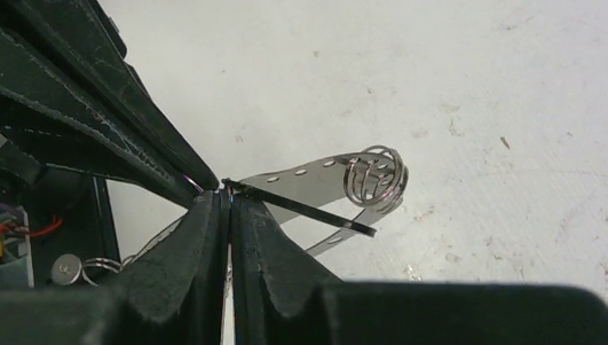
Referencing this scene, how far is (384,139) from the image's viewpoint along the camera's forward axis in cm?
45.5

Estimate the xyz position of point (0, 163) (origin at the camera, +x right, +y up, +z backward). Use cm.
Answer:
(-22.5, 0.6, -34.3)

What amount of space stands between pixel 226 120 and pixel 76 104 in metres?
0.349

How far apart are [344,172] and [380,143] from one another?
0.291 m

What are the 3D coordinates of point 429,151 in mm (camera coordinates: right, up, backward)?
(107, 18, -444)

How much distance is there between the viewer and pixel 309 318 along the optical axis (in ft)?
0.139

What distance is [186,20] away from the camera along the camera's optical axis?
1.825 ft

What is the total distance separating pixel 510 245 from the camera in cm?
40.2

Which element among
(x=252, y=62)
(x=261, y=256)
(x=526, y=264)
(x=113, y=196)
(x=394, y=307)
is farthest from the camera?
(x=252, y=62)

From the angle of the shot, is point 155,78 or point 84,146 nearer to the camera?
point 84,146

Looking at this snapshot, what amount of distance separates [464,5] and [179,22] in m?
0.307

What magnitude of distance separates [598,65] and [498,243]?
0.191 m

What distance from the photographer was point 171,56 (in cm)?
53.4

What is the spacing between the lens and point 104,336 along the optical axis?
0.034 metres

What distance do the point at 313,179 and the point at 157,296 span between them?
9.8 cm

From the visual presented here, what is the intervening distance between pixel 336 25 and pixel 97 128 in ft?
1.358

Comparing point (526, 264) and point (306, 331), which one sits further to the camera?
point (526, 264)

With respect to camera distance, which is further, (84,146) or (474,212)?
(474,212)

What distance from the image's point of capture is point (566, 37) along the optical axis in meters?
0.479

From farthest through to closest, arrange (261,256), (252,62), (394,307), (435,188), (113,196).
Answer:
1. (252,62)
2. (113,196)
3. (435,188)
4. (261,256)
5. (394,307)

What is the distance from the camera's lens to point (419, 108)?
0.465m

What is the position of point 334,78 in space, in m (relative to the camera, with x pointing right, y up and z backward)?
(0.029, 0.092, -0.491)

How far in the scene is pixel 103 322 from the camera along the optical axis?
3.5cm
